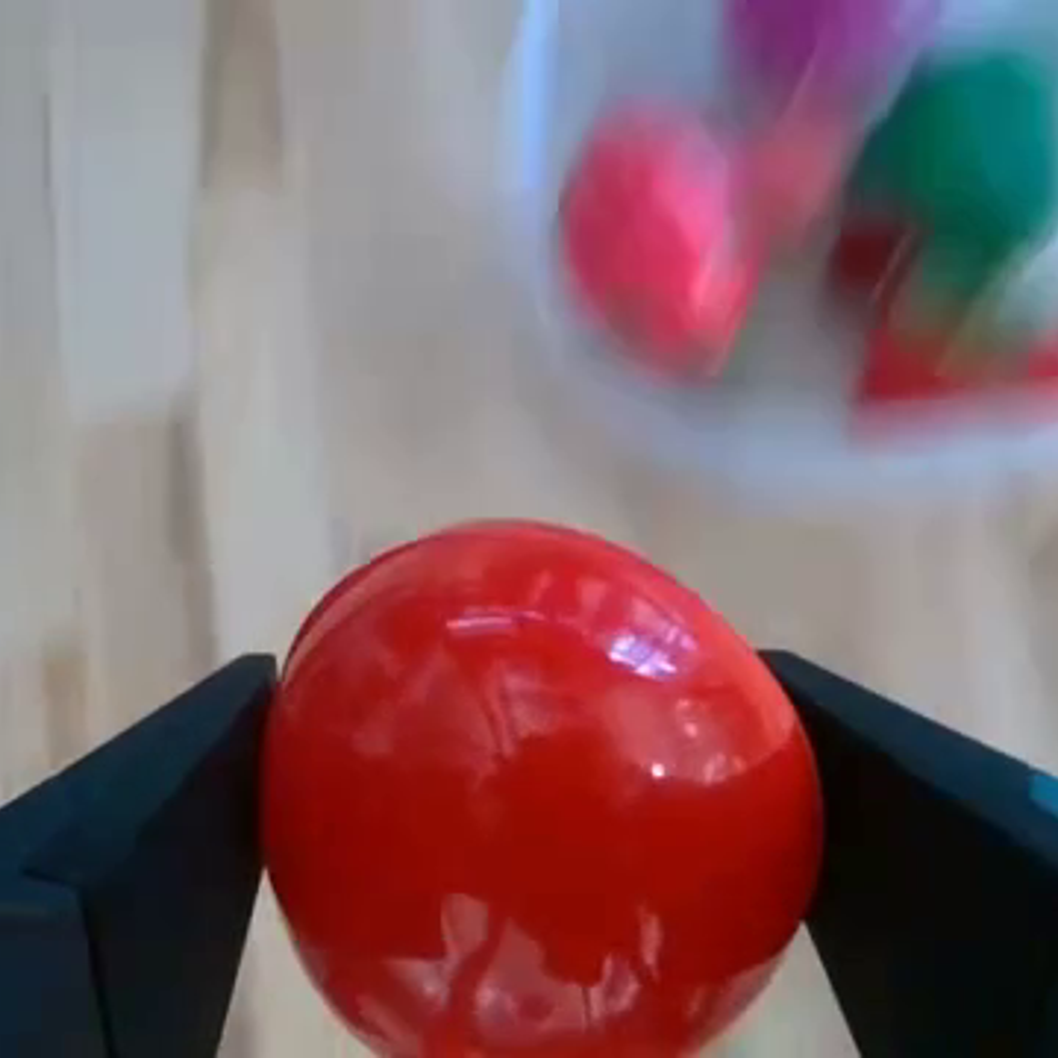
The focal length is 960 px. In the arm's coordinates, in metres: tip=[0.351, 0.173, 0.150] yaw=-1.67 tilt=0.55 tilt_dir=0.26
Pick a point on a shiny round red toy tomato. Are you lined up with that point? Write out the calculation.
Shiny round red toy tomato: at (545, 803)
Where the gripper would land: (516, 698)
Gap right in the image: about 0.007 m
Gap up in the image: about -0.008 m
Image right, in the arm's axes = (cos(yaw), sin(yaw)) = (cos(-1.67), sin(-1.67)) = (-0.099, -0.995)
Image up, in the arm's axes = (-sin(yaw), cos(yaw)) = (0.995, -0.099)
Move = gap right * image right + gap up * image up = 0.007 * (-0.099, -0.995) + (-0.008) * (0.995, -0.099) = (-0.009, -0.006) m
Goal = tip + move = (0.351, 0.173) + (-0.009, -0.006) = (0.342, 0.167) m
Length of the move = sqrt((-0.009)^2 + (-0.006)^2) = 0.011 m
Lined up (within 0.02 m)? 0.011 < 0.02, so yes
